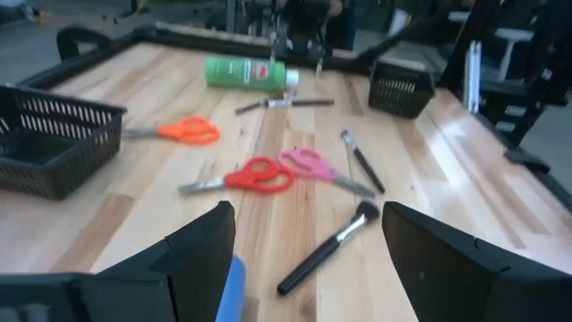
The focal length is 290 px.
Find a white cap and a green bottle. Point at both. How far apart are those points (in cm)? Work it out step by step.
White cap: pixel (292, 74), depth ≈ 51.9 cm
Green bottle: pixel (231, 72), depth ≈ 49.1 cm
Difference across the image ≈ 10.5 cm
Depth difference = 51.9 − 49.1 = 2.8 cm
Total distance = √(difference across the image² + depth difference²) = √(10.5² + 2.8²) = 10.9 cm
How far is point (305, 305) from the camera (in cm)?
21.8
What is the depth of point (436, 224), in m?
0.084
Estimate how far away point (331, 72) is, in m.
0.647
